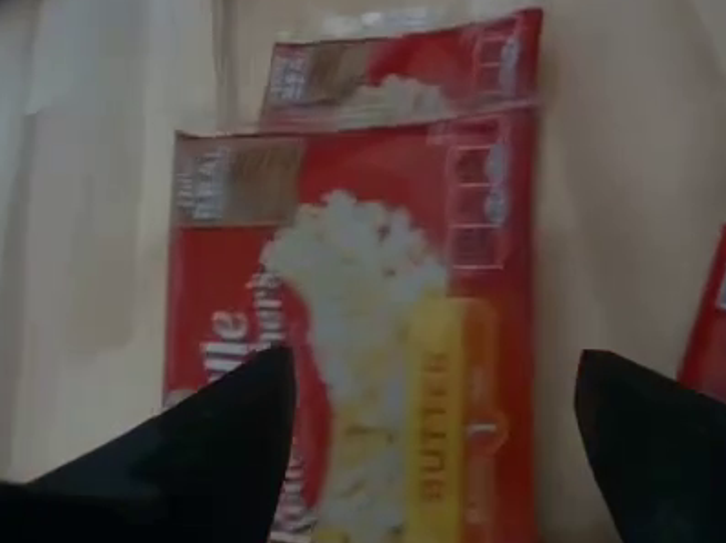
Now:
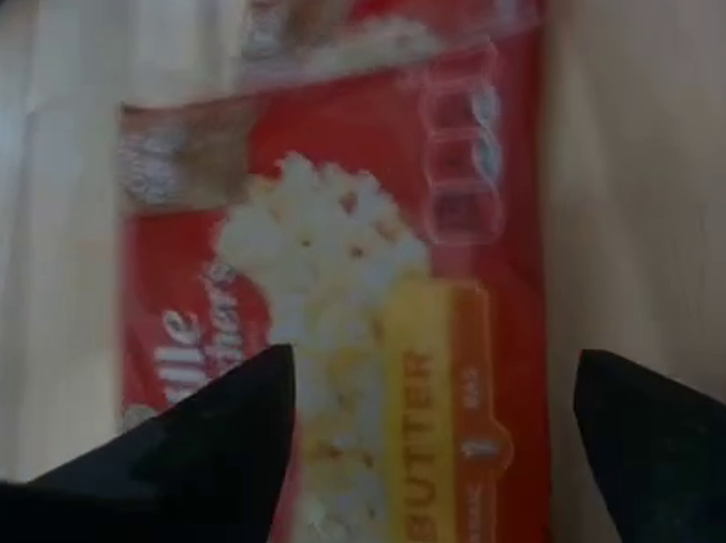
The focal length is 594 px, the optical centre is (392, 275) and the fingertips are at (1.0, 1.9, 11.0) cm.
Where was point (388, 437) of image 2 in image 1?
[408, 419]
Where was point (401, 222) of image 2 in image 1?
[427, 250]
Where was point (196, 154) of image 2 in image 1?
[246, 181]
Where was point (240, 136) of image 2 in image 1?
[288, 169]
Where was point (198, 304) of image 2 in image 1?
[245, 307]
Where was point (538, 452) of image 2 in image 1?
[526, 433]
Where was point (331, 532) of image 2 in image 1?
[356, 496]
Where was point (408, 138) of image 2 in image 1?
[434, 184]
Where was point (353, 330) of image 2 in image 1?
[383, 333]
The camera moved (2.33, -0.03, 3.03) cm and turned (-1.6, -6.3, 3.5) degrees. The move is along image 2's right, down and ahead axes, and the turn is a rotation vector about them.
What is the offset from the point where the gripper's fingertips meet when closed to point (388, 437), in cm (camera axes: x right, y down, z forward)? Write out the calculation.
Same point in image 1: (408, 419)
Lens distortion: small
With the camera's turn undone = (408, 419) rotated by (1.6, 6.3, -3.5) degrees = (482, 400)
Parallax in x = 482 − 388 = 94 px
Pixels from centre = 482 − 392 = 90 px
Depth = (focal length × move right − pixels from centre × move ahead) ÷ parallax = (594 × 2.33 − 90 × 3.03) ÷ 94 = (1384.02 − 272.7) ÷ 94 = 1111.32 ÷ 94 = 11.8 cm
Right of the camera = (x − centre x) × depth ÷ focal length = (388 − 392) × 11.8 ÷ 594 = -0.1 cm
Down from the camera = (y − centre y) × depth ÷ focal length = (437 − 275) × 11.8 ÷ 594 = 3.2 cm
Offset = (right, down, depth) − fingertips = (-0.1, 3.2, 11.8) − (1.0, 1.9, 11.0) = (-1.1, 1.3, 0.8) cm
If I closed now, would that point be between the fingertips? maybe
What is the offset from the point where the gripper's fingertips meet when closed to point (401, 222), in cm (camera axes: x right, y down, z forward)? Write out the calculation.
Same point in image 1: (427, 250)
Lens distortion: small
With the camera's turn undone = (427, 250) rotated by (1.6, 6.3, -3.5) degrees = (491, 229)
Parallax in x = 491 − 401 = 90 px
Pixels from centre = 491 − 392 = 99 px
Depth = (focal length × move right − pixels from centre × move ahead) ÷ parallax = (594 × 2.33 − 99 × 3.03) ÷ 90 = (1384.02 − 299.97) ÷ 90 = 1084.05 ÷ 90 = 12.0 cm
Right of the camera = (x − centre x) × depth ÷ focal length = (401 − 392) × 12.0 ÷ 594 = 0.2 cm
Down from the camera = (y − centre y) × depth ÷ focal length = (222 − 275) × 12.0 ÷ 594 = -1.1 cm
Offset = (right, down, depth) − fingertips = (0.2, -1.1, 12.0) − (1.0, 1.9, 11.0) = (-0.8, -3.0, 1.0) cm
If I closed now, would that point be between the fingertips? no
